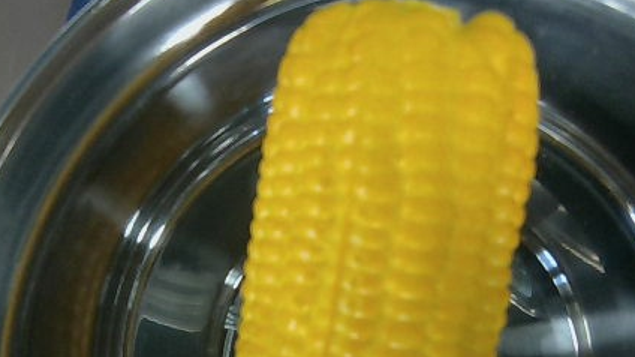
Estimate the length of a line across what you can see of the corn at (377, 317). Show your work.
True span ≈ 4.4 cm
Edges: (244, 299), (497, 335)
Span in the image = √((497 − 244)² + (335 − 299)²) = 256 px
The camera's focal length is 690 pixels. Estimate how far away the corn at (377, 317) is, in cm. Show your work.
Distance = focal length × true span ÷ span in the image = 690 × 4.4 ÷ 256 = 11.9 cm
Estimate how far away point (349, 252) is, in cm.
11.1
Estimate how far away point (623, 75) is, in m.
0.18
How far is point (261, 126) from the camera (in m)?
0.22
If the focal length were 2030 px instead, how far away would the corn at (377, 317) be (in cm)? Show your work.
Distance = focal length × true span ÷ span in the image = 2030 × 4.4 ÷ 256 = 34.9 cm
